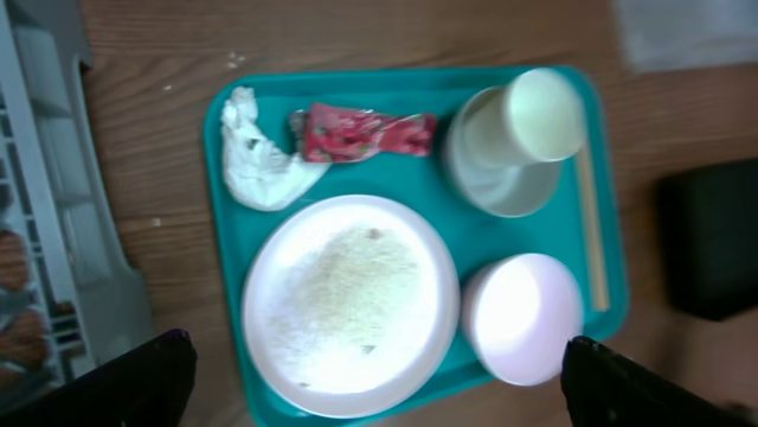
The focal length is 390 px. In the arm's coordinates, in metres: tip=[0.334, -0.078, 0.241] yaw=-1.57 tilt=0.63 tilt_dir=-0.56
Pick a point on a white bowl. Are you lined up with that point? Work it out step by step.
White bowl: at (522, 300)
Going straight down, the gripper lands at: (274, 274)
Gap right in the picture ≈ 0.244 m
Gap up in the picture ≈ -0.032 m
Picture right, in the arm's axes = (cos(yaw), sin(yaw)) = (cos(-1.57), sin(-1.57)) = (0.001, -1.000)
Picture up, in the arm's axes = (-sin(yaw), cos(yaw)) = (1.000, 0.001)
Move = gap right × picture right + gap up × picture up = 0.244 × (0.001, -1.000) + (-0.032) × (1.000, 0.001) = (-0.032, -0.244) m
Target = tip + move = (0.334, -0.078) + (-0.032, -0.244) = (0.302, -0.322) m
Distance to move = √((-0.032)² + (-0.244)²) = 0.246 m
Lined up (within 0.02 m)? 0.246 ≥ 0.02, so no
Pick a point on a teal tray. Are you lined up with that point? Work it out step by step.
Teal tray: at (486, 237)
Going straight down, the gripper lands at: (274, 274)
Gap right in the picture ≈ 0.209 m
Gap up in the picture ≈ 0.032 m
Picture right, in the arm's axes = (cos(yaw), sin(yaw)) = (cos(-1.57), sin(-1.57)) = (0.001, -1.000)
Picture up, in the arm's axes = (-sin(yaw), cos(yaw)) = (1.000, 0.001)
Move = gap right × picture right + gap up × picture up = 0.209 × (0.001, -1.000) + 0.032 × (1.000, 0.001) = (0.032, -0.209) m
Target = tip + move = (0.334, -0.078) + (0.032, -0.209) = (0.366, -0.287) m
Distance to move = √(0.032² + (-0.209)²) = 0.211 m
Lined up (within 0.02 m)? 0.211 ≥ 0.02, so no
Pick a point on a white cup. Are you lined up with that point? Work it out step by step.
White cup: at (525, 129)
Going straight down, the gripper lands at: (274, 274)
Gap right in the picture ≈ 0.181 m
Gap up in the picture ≈ 0.116 m
Picture right, in the arm's axes = (cos(yaw), sin(yaw)) = (cos(-1.57), sin(-1.57)) = (0.001, -1.000)
Picture up, in the arm's axes = (-sin(yaw), cos(yaw)) = (1.000, 0.001)
Move = gap right × picture right + gap up × picture up = 0.181 × (0.001, -1.000) + 0.116 × (1.000, 0.001) = (0.116, -0.181) m
Target = tip + move = (0.334, -0.078) + (0.116, -0.181) = (0.450, -0.259) m
Distance to move = √(0.116² + (-0.181)²) = 0.215 m
Lined up (within 0.02 m)? 0.215 ≥ 0.02, so no
